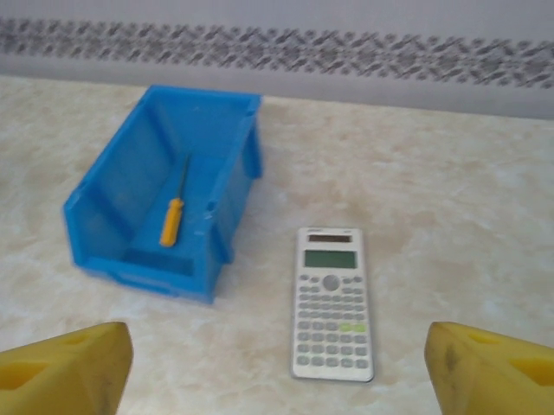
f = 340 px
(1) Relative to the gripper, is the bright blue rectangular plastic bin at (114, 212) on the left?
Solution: yes
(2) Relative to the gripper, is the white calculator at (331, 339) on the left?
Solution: no
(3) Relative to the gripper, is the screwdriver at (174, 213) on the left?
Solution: yes
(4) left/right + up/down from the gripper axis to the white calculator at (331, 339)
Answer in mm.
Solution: right by 55mm, down by 190mm
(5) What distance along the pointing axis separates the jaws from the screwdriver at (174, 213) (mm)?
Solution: 321mm
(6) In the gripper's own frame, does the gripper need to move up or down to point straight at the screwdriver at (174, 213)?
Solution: down
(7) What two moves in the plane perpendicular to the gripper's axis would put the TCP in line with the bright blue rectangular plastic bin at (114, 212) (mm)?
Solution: left by 188mm, down by 100mm
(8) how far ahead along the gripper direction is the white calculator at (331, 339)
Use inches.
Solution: 7.1in
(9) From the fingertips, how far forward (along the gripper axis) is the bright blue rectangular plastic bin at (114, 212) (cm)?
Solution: 28.7cm
